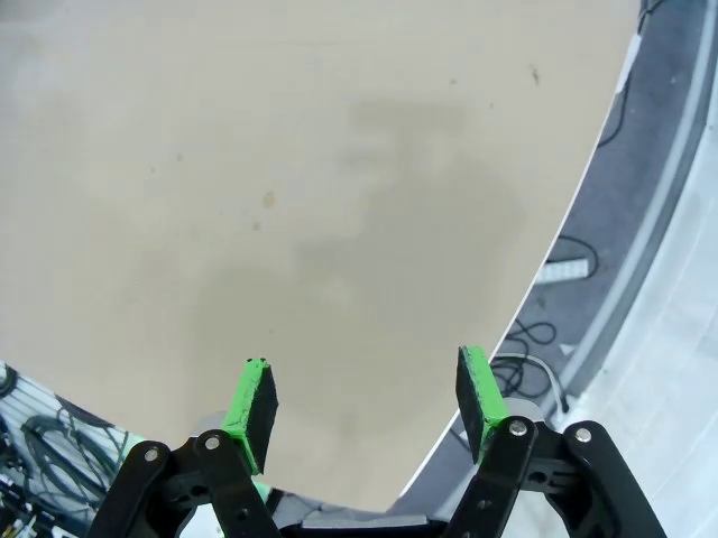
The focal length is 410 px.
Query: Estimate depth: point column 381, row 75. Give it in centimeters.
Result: The depth is 26.5 centimeters.
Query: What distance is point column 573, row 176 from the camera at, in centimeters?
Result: Approximately 28.9 centimeters.
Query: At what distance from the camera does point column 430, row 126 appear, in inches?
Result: Point column 430, row 126 sits about 10.9 inches away.
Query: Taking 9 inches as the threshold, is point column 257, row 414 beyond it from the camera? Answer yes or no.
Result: no
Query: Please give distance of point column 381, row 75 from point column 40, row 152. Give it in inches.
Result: About 11.9 inches, straight-line.
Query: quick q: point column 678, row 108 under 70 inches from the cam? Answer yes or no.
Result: yes
